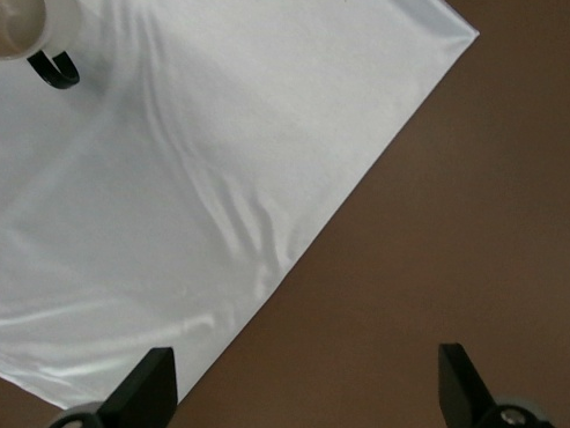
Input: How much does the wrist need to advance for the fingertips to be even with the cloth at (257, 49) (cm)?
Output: Roughly 37.2 cm ahead of the tips.
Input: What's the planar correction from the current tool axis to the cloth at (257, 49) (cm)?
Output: Shift 7.8 cm to the left and 17.9 cm up.
